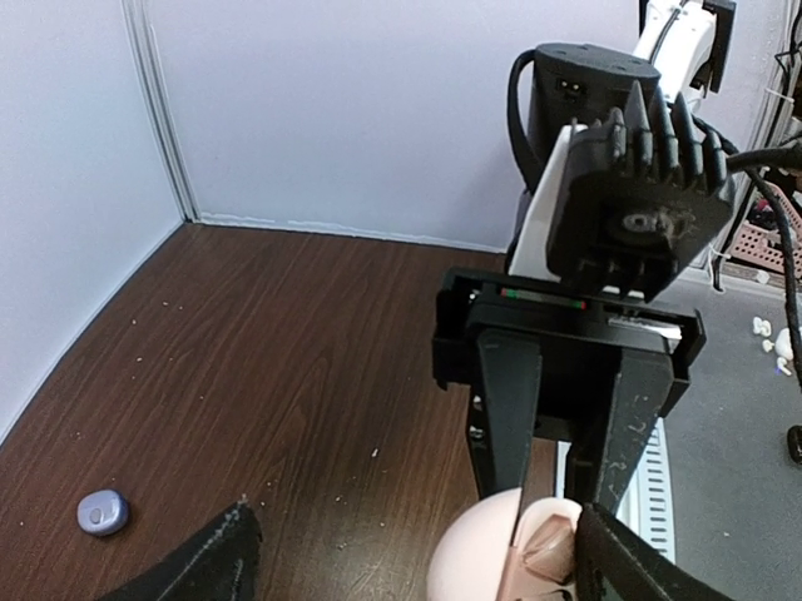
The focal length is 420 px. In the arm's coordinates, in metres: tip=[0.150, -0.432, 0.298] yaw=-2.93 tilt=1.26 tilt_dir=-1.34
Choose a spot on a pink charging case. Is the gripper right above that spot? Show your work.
Pink charging case: pixel (466, 574)
Spot straight below the gripper: below the image
Offset right in the image ≈ 0.012 m
Offset up in the image ≈ -0.012 m, after correcting for the viewing angle (in raw pixels, the point is above the landing spot)
Image right, in the arm's axes = (cos(yaw), sin(yaw)) = (cos(-2.93), sin(-2.93)) = (-0.978, -0.210)
Image up, in the arm's axes = (-sin(yaw), cos(yaw)) = (0.210, -0.978)
Move = offset right × image right + offset up × image up = 0.012 × (-0.978, -0.210) + (-0.012) × (0.210, -0.978) = (-0.014, 0.009) m
Goal = tip + move = (0.150, -0.432) + (-0.014, 0.009) = (0.136, -0.423) m
Distance to move = √((-0.014)² + 0.009²) = 0.017 m
Lined up (within 0.02 m)? 0.017 < 0.02, so yes
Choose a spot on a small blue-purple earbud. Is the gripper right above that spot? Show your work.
Small blue-purple earbud: pixel (103, 511)
Spot straight below the gripper: below the image
Offset right in the image ≈ -0.324 m
Offset up in the image ≈ 0.063 m
Image right, in the arm's axes = (cos(yaw), sin(yaw)) = (cos(-2.93), sin(-2.93)) = (-0.978, -0.210)
Image up, in the arm's axes = (-sin(yaw), cos(yaw)) = (0.210, -0.978)
Move = offset right × image right + offset up × image up = -0.324 × (-0.978, -0.210) + 0.063 × (0.210, -0.978) = (0.330, 0.006) m
Goal = tip + move = (0.150, -0.432) + (0.330, 0.006) = (0.480, -0.426) m
Distance to move = √(0.330² + 0.006²) = 0.330 m
Lined up (within 0.02 m)? 0.330 ≥ 0.02, so no
